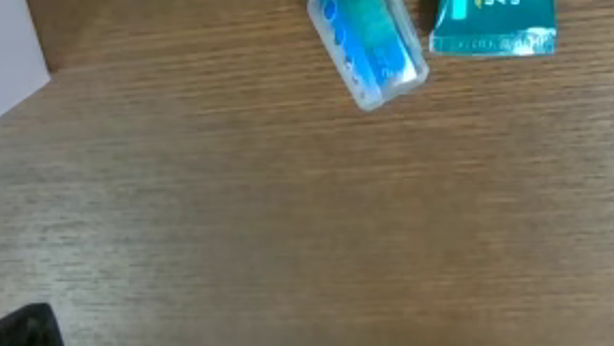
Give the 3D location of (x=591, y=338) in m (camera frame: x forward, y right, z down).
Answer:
(0.237, 0.098, 0.057)

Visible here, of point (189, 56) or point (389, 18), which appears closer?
point (389, 18)

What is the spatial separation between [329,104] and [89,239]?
10.7 centimetres

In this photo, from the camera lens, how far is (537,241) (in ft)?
0.731

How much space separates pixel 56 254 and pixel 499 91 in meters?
0.172

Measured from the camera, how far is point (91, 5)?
217 millimetres

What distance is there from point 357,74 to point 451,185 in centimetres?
5.3

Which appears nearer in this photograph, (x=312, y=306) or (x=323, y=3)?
(x=323, y=3)

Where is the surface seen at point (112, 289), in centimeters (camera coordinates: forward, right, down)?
(27.5, -7.0, 4.2)

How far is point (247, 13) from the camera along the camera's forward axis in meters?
0.206

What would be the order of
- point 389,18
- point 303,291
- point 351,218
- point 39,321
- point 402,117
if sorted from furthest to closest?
1. point 303,291
2. point 351,218
3. point 402,117
4. point 389,18
5. point 39,321

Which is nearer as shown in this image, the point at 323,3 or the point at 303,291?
the point at 323,3

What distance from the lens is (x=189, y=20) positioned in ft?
0.695

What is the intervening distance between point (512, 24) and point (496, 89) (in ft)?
0.083

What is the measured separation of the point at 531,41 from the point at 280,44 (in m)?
0.074

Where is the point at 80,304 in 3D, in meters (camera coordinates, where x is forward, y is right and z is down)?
(0.282, -0.084, 0.048)

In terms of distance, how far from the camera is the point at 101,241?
0.866 feet

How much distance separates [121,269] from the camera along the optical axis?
0.269 m

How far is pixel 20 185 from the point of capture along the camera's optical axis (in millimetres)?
259

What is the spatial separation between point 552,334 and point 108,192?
16.1 centimetres

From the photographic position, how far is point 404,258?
0.781 feet

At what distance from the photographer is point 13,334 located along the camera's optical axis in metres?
0.096

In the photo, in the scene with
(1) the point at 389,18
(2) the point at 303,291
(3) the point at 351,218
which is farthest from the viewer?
(2) the point at 303,291
